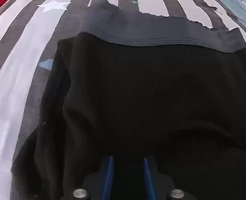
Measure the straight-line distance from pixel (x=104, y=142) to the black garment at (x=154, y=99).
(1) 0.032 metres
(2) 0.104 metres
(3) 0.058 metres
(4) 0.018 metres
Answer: 3
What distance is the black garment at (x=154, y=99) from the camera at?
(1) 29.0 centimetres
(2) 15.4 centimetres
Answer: 2
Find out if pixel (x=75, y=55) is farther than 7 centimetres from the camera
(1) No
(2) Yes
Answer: 2
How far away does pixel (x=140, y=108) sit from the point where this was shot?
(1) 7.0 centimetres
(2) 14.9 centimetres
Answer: 2
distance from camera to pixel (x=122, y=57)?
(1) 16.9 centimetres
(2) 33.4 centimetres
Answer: 1
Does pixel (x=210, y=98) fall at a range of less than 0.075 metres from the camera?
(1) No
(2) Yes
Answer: 1
